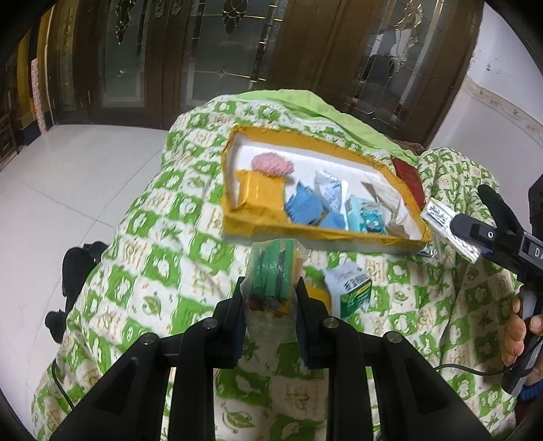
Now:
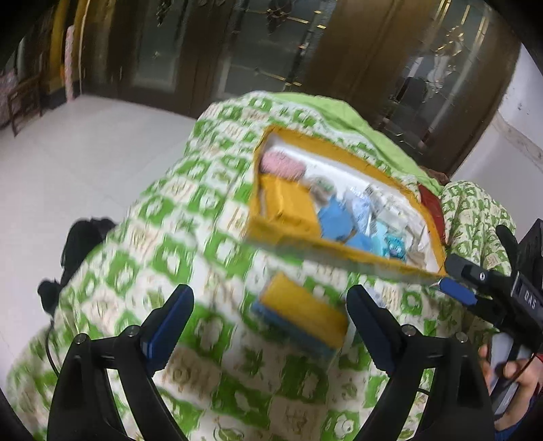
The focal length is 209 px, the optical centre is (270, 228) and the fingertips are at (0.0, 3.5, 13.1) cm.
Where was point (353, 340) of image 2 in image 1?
[340, 313]
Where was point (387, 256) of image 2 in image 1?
[364, 231]
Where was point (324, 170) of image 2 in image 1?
[294, 159]
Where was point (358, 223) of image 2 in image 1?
[330, 204]
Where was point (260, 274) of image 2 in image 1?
[243, 266]
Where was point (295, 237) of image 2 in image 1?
[267, 227]
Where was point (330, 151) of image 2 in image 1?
[297, 140]
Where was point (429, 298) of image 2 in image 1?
[417, 265]
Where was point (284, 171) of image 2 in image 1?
[255, 166]
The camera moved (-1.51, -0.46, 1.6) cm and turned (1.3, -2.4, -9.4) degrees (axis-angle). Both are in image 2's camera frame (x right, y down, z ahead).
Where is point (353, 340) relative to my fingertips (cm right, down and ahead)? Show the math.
Same point in image 1: (340, 313)
Lens distortion: too large to triangulate
Depth ≈ 16.9 cm
Right of the camera ≈ 8.0 cm
Down from the camera ≈ 10.8 cm
Offset = (right, down, depth) - fingertips = (8.0, 10.8, 16.9) - (0.0, 3.5, 13.1) = (8.0, 7.3, 3.8) cm
If I closed now, would that point be between the fingertips? no
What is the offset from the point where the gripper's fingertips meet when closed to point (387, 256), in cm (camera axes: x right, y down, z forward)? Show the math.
Same point in image 1: (364, 231)
Lens distortion: too large to triangulate
Depth ≈ 22.3 cm
Right of the camera ≈ 14.0 cm
Down from the camera ≈ 3.4 cm
Offset = (right, down, depth) - fingertips = (14.0, 3.4, 22.3) - (0.0, 3.5, 13.1) = (14.0, -0.1, 9.2) cm
If I closed now, would that point be between the fingertips? no
